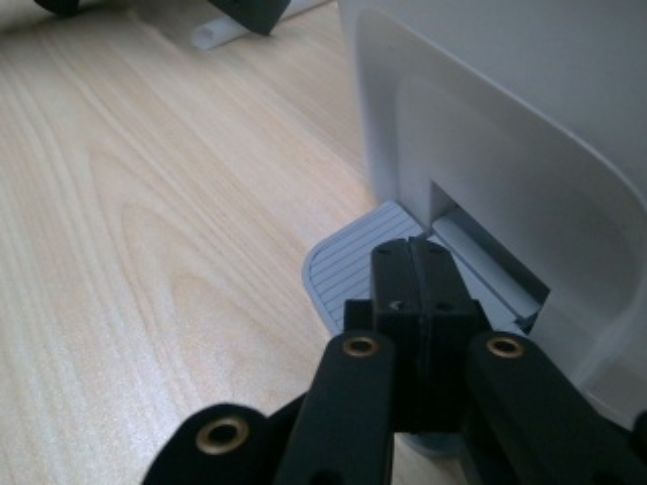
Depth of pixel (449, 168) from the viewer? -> 100 millimetres
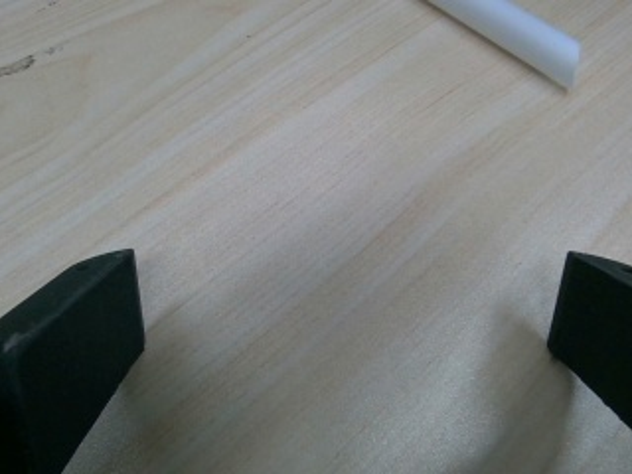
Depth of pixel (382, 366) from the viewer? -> 98 millimetres
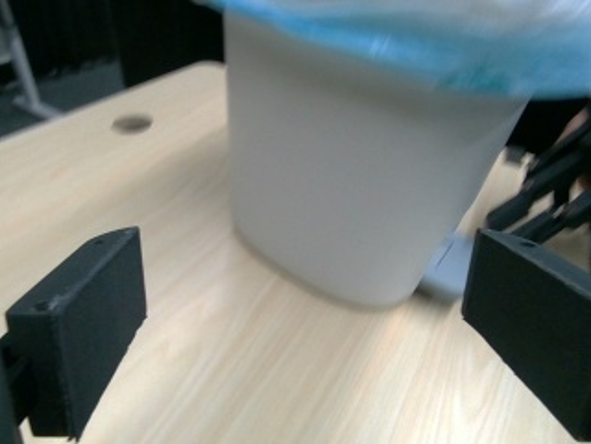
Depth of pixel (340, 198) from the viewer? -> 257 millimetres
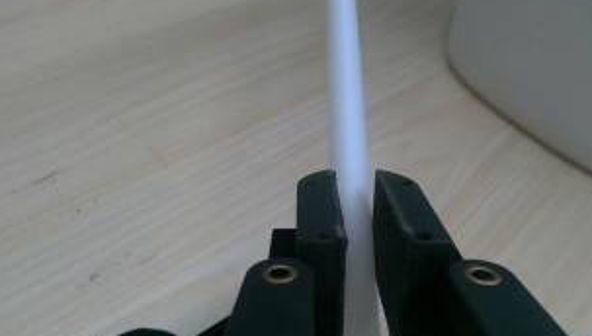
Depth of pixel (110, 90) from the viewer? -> 238 millimetres
